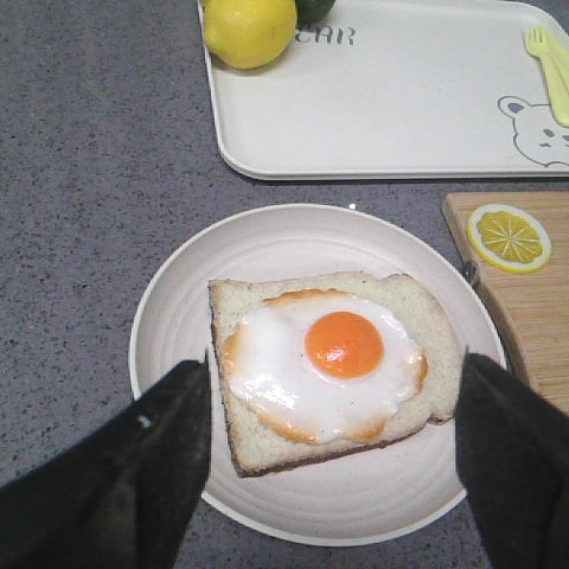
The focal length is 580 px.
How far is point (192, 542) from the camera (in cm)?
25.9
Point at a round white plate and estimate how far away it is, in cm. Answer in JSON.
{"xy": [341, 504], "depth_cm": 27.7}
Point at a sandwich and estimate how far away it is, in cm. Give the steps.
Position in the image: (332, 362)
Opposite edges: (221, 380), (460, 342)
Apparent size = √((460 - 221)² + (380 - 342)²) = 242 px
Real size ≈ 13.5 cm
Distance from the camera = focal length · real size / apparent size = 580 · 13.5 / 242 = 32.4 cm
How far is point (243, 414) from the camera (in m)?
0.282
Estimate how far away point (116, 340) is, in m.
0.313
